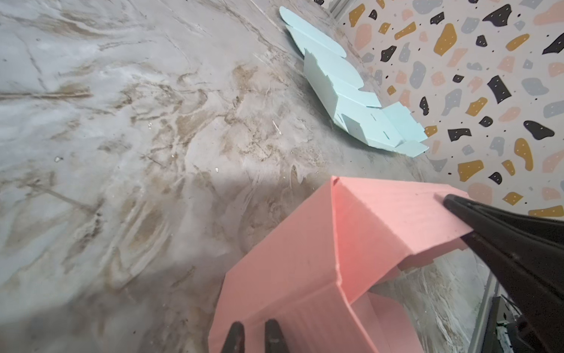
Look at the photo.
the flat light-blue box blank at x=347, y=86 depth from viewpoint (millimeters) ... 514
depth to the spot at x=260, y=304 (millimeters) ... 102
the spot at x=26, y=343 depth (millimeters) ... 89
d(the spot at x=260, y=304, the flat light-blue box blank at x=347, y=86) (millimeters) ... 480
